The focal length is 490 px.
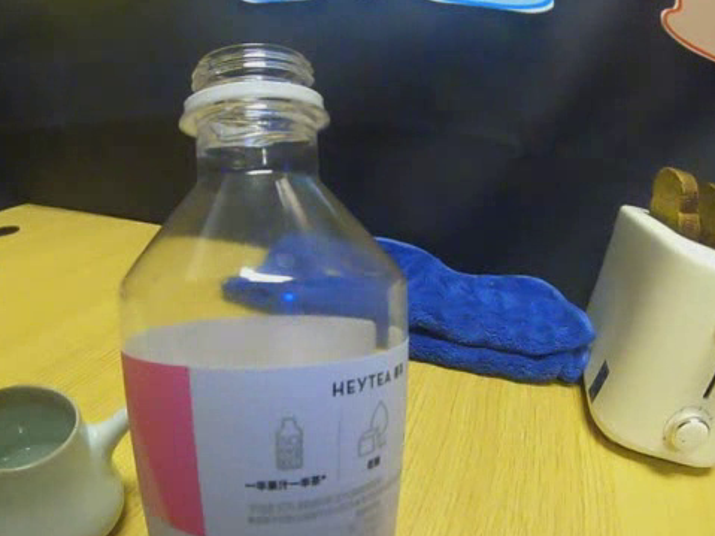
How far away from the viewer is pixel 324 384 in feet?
0.260

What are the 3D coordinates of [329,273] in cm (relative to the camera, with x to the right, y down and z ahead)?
(-0.5, 0.1, 8.5)

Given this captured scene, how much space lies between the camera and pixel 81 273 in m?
0.458

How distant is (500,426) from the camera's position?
291 mm

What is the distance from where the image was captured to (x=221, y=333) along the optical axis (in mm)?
77

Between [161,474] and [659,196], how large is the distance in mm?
400

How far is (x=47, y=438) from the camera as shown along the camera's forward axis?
7.08 inches

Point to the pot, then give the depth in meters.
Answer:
(27,468), 0.130 meters

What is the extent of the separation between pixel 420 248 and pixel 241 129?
39.9 cm

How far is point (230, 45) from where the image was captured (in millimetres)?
508

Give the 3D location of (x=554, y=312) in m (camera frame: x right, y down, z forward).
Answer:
(0.174, 0.037, 0.393)

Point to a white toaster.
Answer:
[694,332]

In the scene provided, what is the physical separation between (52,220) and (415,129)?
56.7 cm

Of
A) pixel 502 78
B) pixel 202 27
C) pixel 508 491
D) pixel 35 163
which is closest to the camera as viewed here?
pixel 508 491

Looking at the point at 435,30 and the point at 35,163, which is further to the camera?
the point at 35,163

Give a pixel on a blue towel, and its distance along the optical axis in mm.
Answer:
(493, 315), 390 mm

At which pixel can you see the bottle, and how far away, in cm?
(269, 427), 7.5 cm

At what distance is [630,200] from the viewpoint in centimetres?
43.0

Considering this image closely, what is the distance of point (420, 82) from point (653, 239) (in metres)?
0.297

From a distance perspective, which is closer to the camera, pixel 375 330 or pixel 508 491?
pixel 375 330

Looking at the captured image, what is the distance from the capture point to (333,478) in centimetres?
7.9
